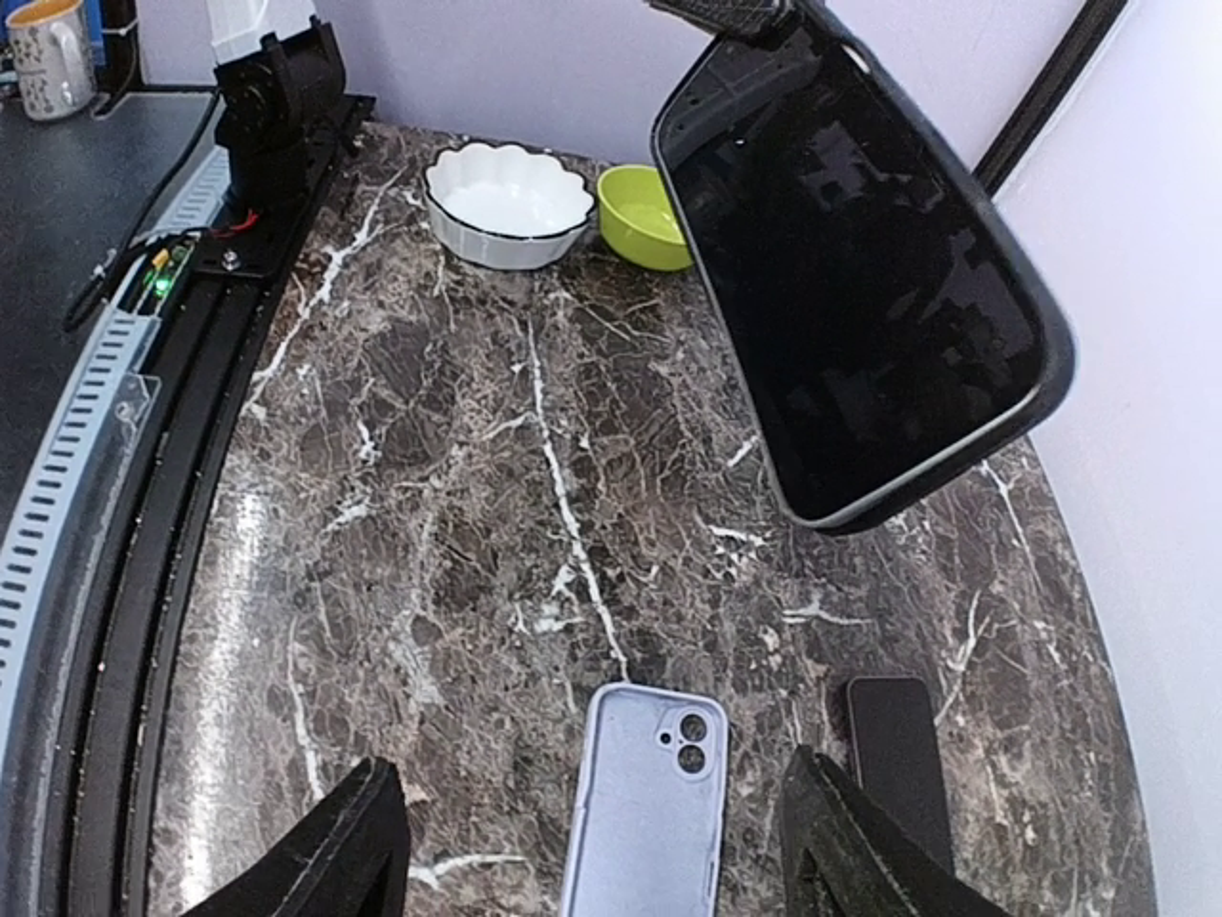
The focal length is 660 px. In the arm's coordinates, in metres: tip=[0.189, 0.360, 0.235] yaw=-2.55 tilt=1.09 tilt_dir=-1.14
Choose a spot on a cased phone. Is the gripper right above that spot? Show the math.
Cased phone: pixel (652, 788)
Spot straight below the gripper: (455, 836)
Offset right in the picture: about 0.097 m
Offset up in the picture: about 0.029 m
Picture right, in the arm's axes = (cos(yaw), sin(yaw)) = (cos(-2.55), sin(-2.55)) = (-0.830, -0.558)
Picture up, in the arm's axes = (-sin(yaw), cos(yaw)) = (0.558, -0.830)
Move = offset right * picture right + offset up * picture up = 0.097 * (-0.830, -0.558) + 0.029 * (0.558, -0.830) = (-0.064, -0.078) m
New position = tip + move = (0.189, 0.360) + (-0.064, -0.078) = (0.125, 0.282) m
Length of the move = sqrt((-0.064)^2 + (-0.078)^2) = 0.101 m
Lined up (within 0.02 m)? 0.101 >= 0.02, so no
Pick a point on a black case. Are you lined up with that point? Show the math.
Black case: pixel (923, 486)
Spot straight below the gripper: (455, 836)
Offset right in the picture: about 0.055 m
Offset up in the picture: about 0.049 m
Picture right, in the arm's axes = (cos(yaw), sin(yaw)) = (cos(-2.55), sin(-2.55)) = (-0.830, -0.558)
Picture up, in the arm's axes = (-sin(yaw), cos(yaw)) = (0.558, -0.830)
Move = offset right * picture right + offset up * picture up = 0.055 * (-0.830, -0.558) + 0.049 * (0.558, -0.830) = (-0.018, -0.071) m
New position = tip + move = (0.189, 0.360) + (-0.018, -0.071) = (0.171, 0.289) m
Length of the move = sqrt((-0.018)^2 + (-0.071)^2) = 0.073 m
Lined up (within 0.02 m)? 0.073 >= 0.02, so no
